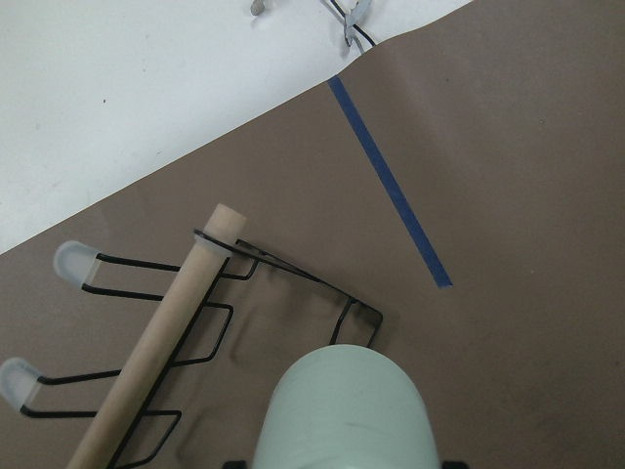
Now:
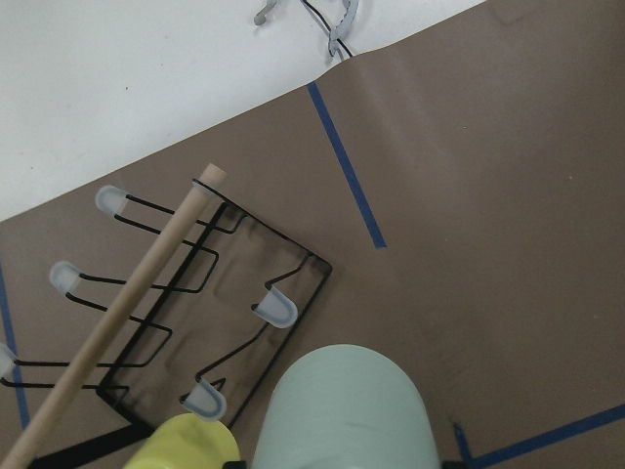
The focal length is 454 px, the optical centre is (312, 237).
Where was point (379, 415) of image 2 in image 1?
moved
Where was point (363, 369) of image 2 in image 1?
moved
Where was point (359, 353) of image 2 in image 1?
moved
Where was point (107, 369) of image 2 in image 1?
out of view
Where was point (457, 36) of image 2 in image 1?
out of view
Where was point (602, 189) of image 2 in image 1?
out of view
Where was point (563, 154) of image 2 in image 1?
out of view
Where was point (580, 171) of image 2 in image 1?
out of view
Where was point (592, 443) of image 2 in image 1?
out of view
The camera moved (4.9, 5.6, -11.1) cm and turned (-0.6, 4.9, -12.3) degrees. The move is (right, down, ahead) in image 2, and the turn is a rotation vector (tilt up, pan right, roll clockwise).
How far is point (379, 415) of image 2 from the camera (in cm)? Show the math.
Same point in image 1: it moved, so can't triangulate
Estimated depth ≈ 15.0 cm
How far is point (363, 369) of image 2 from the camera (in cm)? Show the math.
Same point in image 1: it moved, so can't triangulate
Estimated depth ≈ 17.1 cm
